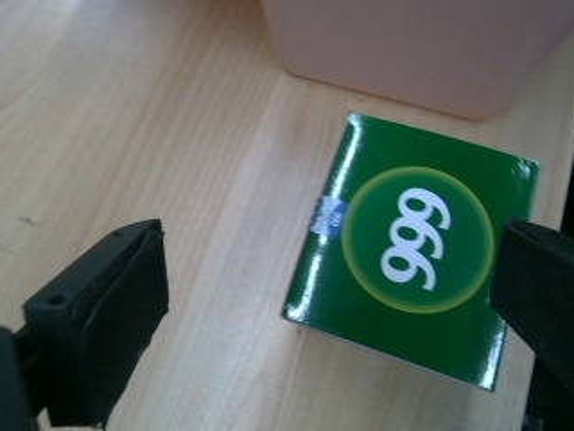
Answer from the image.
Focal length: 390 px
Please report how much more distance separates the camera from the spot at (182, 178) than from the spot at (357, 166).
3.6 inches
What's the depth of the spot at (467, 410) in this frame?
7.5 inches
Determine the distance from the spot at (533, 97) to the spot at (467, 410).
7.2 inches
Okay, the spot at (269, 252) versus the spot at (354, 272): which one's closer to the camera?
The spot at (354, 272)
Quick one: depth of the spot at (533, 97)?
9.2 inches
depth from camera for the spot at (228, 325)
8.4 inches
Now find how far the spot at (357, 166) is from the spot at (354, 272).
1.6 inches
